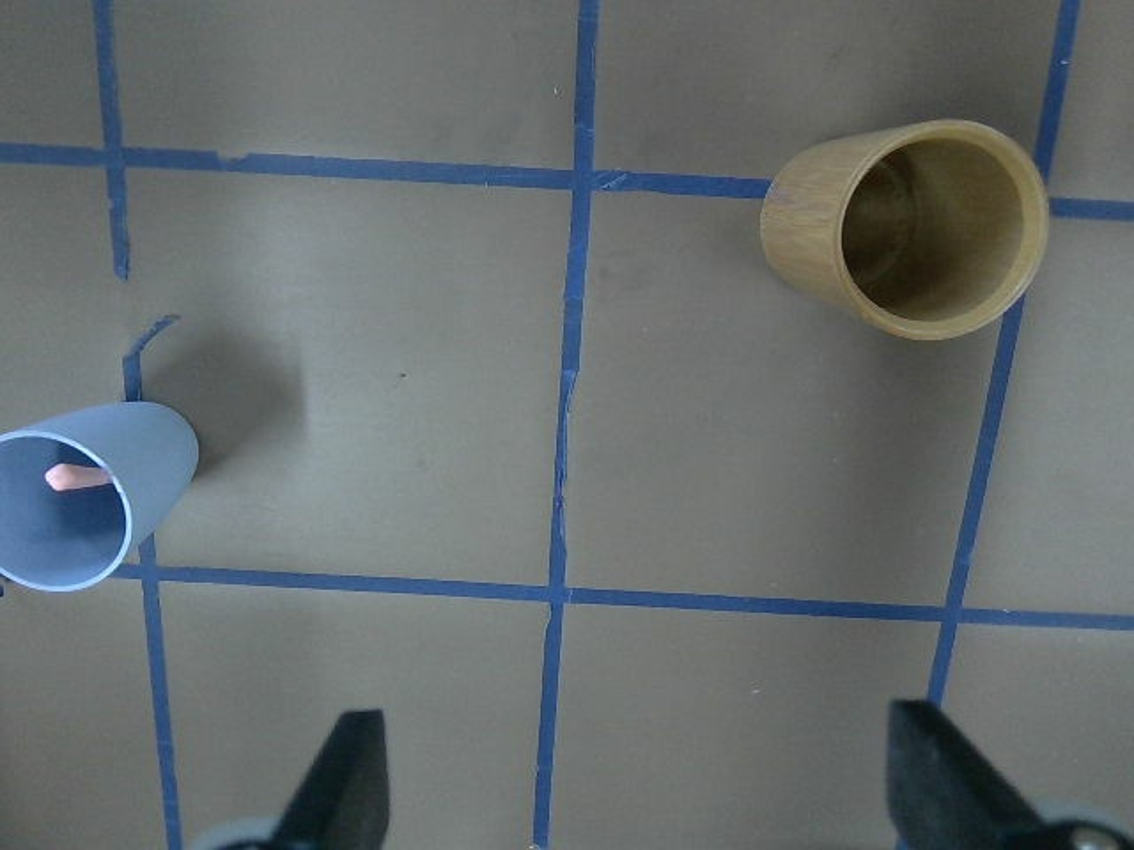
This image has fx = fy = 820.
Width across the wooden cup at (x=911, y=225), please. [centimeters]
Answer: about 8.1 cm
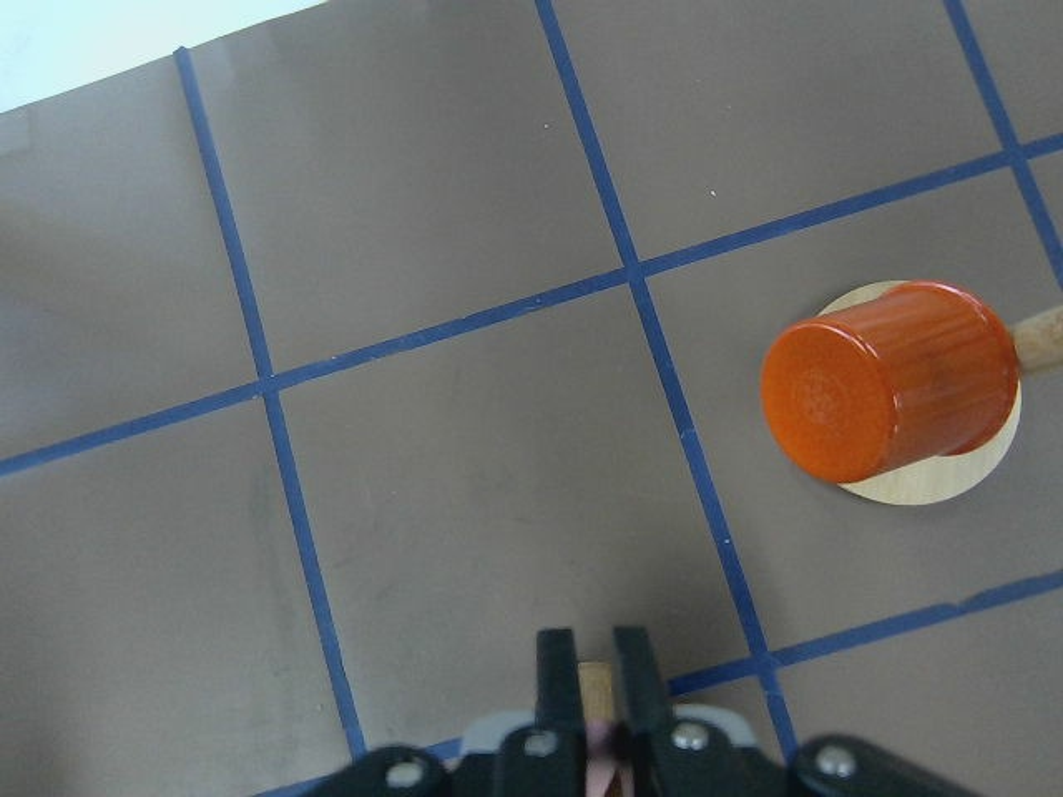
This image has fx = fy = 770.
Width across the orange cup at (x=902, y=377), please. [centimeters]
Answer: about 6.3 cm
